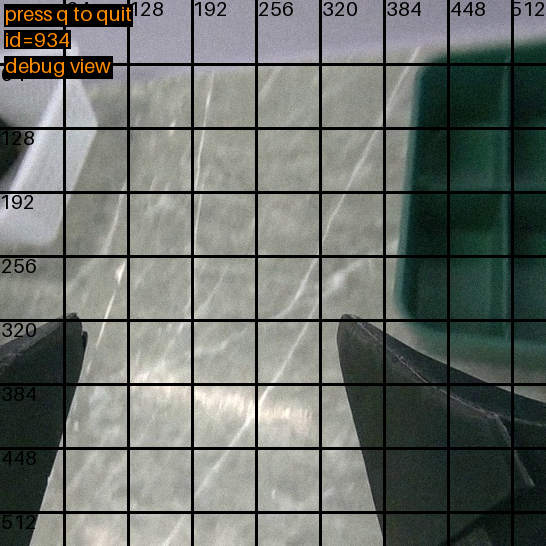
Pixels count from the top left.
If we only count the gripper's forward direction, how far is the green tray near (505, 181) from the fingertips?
16.2 centimetres
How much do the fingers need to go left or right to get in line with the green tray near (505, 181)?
right: 19.7 centimetres
